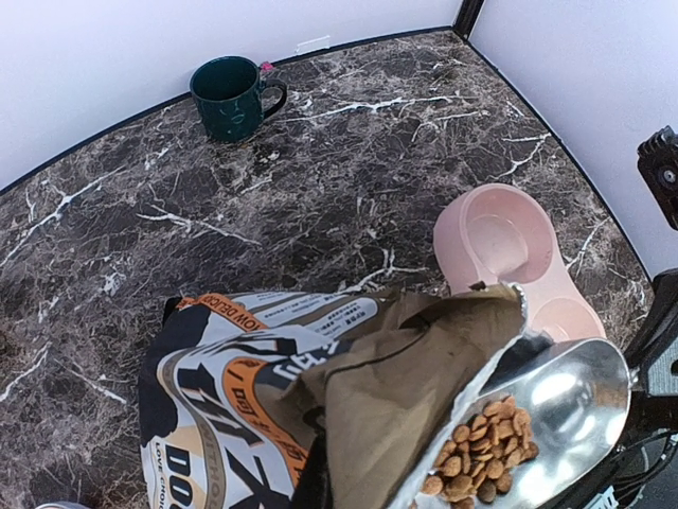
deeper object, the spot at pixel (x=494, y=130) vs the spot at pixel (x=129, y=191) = spot at pixel (x=494, y=130)
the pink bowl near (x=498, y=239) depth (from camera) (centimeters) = 42.9
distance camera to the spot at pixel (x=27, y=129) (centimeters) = 39.2
